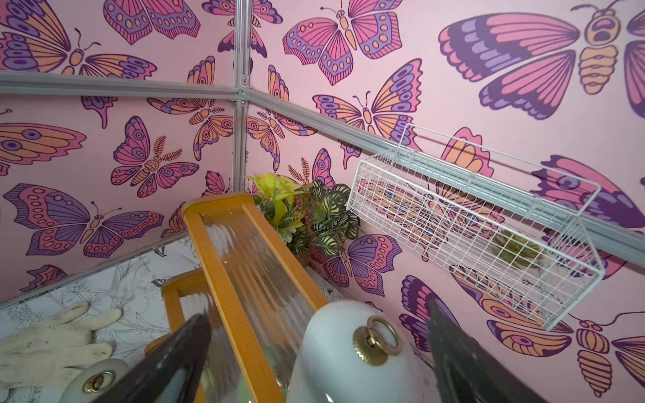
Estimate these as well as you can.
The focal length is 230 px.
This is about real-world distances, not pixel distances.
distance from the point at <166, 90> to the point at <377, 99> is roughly 50.0cm
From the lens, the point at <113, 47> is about 46.7cm away.
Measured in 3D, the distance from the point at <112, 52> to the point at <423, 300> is 84.5cm.
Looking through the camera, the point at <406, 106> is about 44.7cm away.
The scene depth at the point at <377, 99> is 47.8cm.
